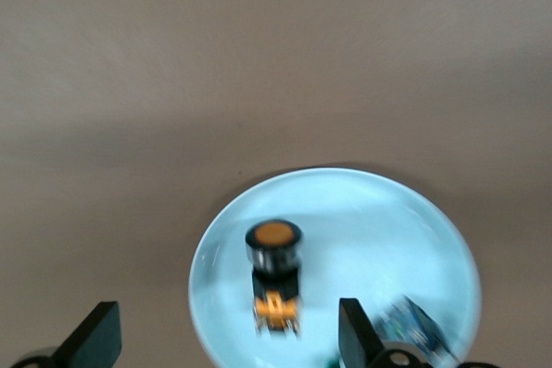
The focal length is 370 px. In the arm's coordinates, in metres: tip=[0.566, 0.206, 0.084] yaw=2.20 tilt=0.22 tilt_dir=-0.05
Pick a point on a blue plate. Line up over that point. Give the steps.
Blue plate: at (379, 244)
Where the gripper would land: (251, 245)
Gap right in the picture ≈ 0.080 m
Gap up in the picture ≈ -0.010 m
Picture right, in the arm's axes = (cos(yaw), sin(yaw)) = (cos(2.20), sin(2.20)) = (-0.589, 0.808)
Picture up, in the arm's axes = (-sin(yaw), cos(yaw)) = (-0.808, -0.589)
Move = gap right × picture right + gap up × picture up = 0.080 × (-0.589, 0.808) + (-0.010) × (-0.808, -0.589) = (-0.039, 0.071) m
Goal = tip + move = (0.566, 0.206) + (-0.039, 0.071) = (0.527, 0.277) m
Distance to move = √((-0.039)² + 0.071²) = 0.081 m
Already lined up (within 0.02 m)? 0.081 ≥ 0.02, so no
